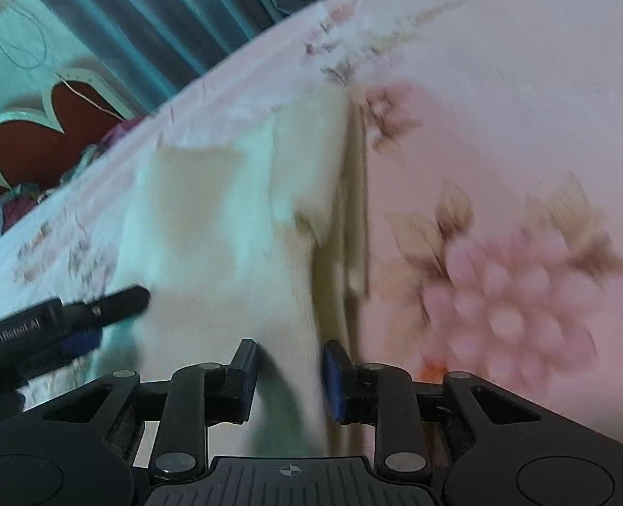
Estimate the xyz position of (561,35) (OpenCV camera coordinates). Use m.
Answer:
(0.187, -0.160, 0.211)

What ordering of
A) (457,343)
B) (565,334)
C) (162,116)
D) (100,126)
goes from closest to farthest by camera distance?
(565,334)
(457,343)
(162,116)
(100,126)

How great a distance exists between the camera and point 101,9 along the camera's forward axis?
1189 mm

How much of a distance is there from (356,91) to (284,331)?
229mm

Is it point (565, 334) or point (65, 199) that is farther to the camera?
point (65, 199)

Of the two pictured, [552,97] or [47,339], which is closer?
[47,339]

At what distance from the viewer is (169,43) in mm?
1370

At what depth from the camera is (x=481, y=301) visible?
0.160 m

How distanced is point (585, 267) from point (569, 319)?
25 millimetres

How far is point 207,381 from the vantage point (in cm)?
9.3

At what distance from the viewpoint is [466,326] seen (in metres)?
0.158

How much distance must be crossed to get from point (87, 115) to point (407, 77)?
1850 millimetres

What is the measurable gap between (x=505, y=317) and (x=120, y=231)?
0.378 meters

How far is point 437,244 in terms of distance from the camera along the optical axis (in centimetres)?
18.9

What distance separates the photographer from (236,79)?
44.9cm

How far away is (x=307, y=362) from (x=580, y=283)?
0.119 meters

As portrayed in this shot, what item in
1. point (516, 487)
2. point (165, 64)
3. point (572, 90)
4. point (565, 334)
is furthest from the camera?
point (165, 64)

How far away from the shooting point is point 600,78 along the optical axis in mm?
175

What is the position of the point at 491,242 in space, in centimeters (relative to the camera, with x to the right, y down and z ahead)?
(8.6, -0.5, 17.3)

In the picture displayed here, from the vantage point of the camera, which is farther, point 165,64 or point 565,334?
point 165,64

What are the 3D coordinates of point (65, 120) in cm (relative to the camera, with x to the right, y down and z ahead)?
(-123.0, -67.7, 160.2)

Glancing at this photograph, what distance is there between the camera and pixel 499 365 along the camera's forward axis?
0.140 m

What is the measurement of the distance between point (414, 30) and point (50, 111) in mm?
1951
